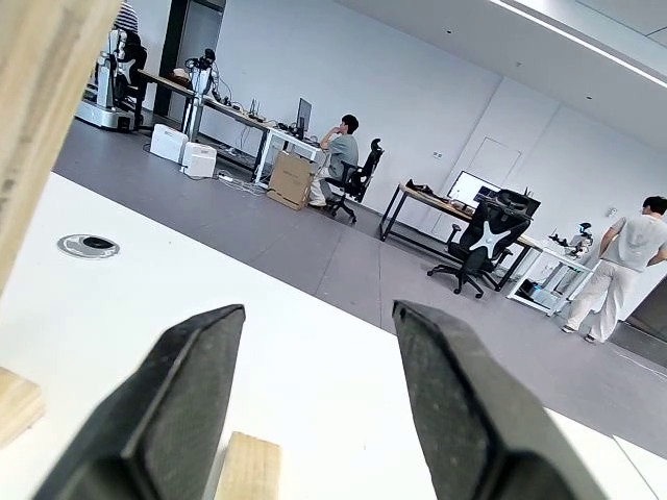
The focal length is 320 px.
Relative to the camera, pixel [176, 267] sits at a depth of 38.2 centimeters.
Relative to the camera, pixel [25, 463] sits at a depth of 17.2 centimeters.
Relative to the camera, pixel [166, 257] sits at a depth of 39.0 centimeters.
Relative to the camera, pixel [76, 374] sits at a depth of 22.9 centimeters.
Relative to the camera, pixel [21, 465] sits at a depth of 17.0 centimeters.
Relative to the camera, pixel [315, 305] sits at a depth of 42.1 centimeters.
